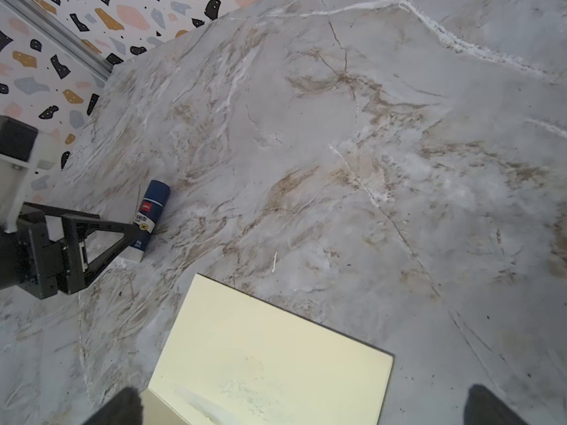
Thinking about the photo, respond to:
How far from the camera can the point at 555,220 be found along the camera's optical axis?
7.48 inches

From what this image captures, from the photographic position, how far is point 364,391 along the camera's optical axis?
21.4 cm

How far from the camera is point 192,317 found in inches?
12.98

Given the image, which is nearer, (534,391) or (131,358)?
(534,391)

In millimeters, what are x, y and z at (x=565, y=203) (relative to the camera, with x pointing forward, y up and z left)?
(190, 5, -172)

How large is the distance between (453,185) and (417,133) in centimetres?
5.7

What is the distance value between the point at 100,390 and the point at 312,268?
27.7 cm

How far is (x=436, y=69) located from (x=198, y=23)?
518 millimetres

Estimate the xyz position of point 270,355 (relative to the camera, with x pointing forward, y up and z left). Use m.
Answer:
(0.264, -0.107, 0.010)

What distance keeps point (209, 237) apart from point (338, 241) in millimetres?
159

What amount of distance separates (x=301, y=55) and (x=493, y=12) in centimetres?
20.7

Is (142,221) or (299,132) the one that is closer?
(299,132)

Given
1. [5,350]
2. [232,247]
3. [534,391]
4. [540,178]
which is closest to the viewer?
[534,391]

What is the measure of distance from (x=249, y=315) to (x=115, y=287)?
229mm

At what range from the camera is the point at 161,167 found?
0.49m

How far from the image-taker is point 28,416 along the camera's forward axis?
427 mm

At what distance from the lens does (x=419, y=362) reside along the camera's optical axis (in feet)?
0.67

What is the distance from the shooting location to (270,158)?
1.185 feet

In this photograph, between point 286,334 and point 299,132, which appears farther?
point 299,132

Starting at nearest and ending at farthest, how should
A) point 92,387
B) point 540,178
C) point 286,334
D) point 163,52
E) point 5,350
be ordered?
point 540,178 → point 286,334 → point 92,387 → point 5,350 → point 163,52

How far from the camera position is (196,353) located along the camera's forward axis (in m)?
0.31

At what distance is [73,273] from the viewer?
0.31 meters

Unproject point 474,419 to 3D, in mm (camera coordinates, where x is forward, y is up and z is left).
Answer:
(86, -53, -52)
